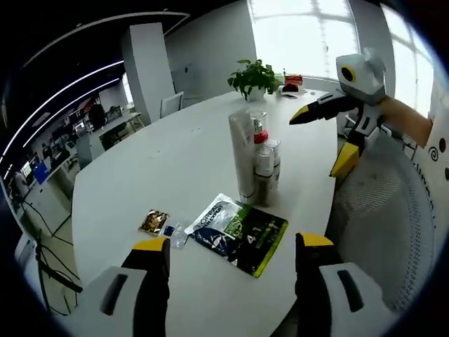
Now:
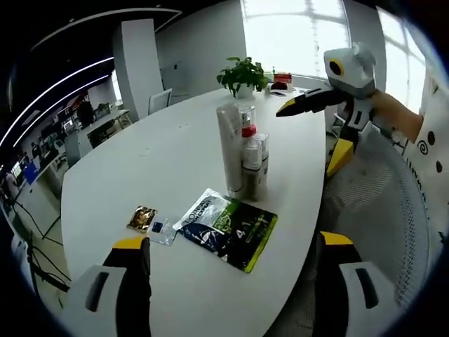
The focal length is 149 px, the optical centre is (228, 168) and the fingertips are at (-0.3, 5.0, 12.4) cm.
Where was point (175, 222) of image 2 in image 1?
[187, 226]
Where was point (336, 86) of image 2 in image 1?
[348, 92]
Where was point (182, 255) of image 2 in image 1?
[193, 258]
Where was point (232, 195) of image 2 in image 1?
[244, 201]
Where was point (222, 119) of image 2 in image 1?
[234, 127]
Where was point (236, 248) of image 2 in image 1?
[246, 253]
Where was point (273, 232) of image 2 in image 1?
[283, 238]
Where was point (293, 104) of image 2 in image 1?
[306, 111]
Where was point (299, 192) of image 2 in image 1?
[310, 197]
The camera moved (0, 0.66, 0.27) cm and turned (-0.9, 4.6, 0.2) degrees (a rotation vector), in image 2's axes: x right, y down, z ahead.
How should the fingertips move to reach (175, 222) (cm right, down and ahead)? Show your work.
In image 1: (187, 226)
Lens distortion: small
Corrected for the turn = (187, 226) rotated by (0.9, -4.6, -0.2) degrees = (174, 225)
Disparity in y = 225 - 222 = 3 px, too small to triangulate
Depth: about 26.2 cm
Right of the camera: about -10.1 cm
Down from the camera: about 10.4 cm
From the fingertips = (right, down, depth) - fingertips = (-10.1, 10.4, 26.2) - (-0.3, 5.0, 12.4) = (-9.8, 5.4, 13.8) cm
If I closed now, would that point be between the fingertips? no
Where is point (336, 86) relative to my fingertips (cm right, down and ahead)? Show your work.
In image 1: (348, 92)
Lens distortion: too large to triangulate
Depth: about 16.6 cm
Right of the camera: about 17.8 cm
Down from the camera: about -13.5 cm
From the fingertips = (right, down, depth) - fingertips = (17.8, -13.5, 16.6) - (-0.3, 5.0, 12.4) = (18.1, -18.5, 4.2) cm
If I closed now, would that point be between the fingertips? no
